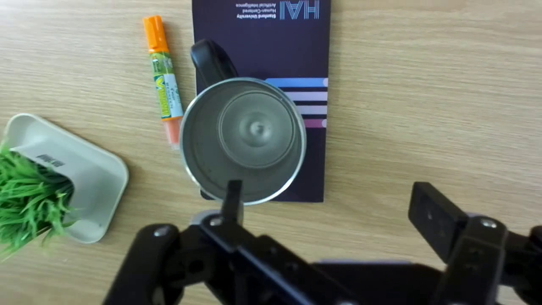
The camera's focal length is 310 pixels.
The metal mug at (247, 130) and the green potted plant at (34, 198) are 0.196 m apart.
